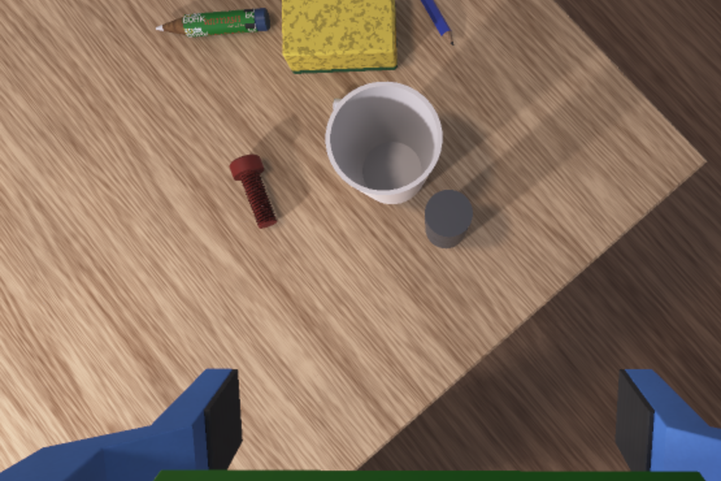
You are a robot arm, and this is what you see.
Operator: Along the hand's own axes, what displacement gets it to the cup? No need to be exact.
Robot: left: 3 cm, up: 4 cm, forward: 36 cm
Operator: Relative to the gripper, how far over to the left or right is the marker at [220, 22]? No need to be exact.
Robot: left: 17 cm
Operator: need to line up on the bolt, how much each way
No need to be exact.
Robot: left: 13 cm, up: 1 cm
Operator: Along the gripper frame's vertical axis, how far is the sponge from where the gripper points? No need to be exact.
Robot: up: 13 cm
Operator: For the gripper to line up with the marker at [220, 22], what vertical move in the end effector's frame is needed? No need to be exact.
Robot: up: 13 cm
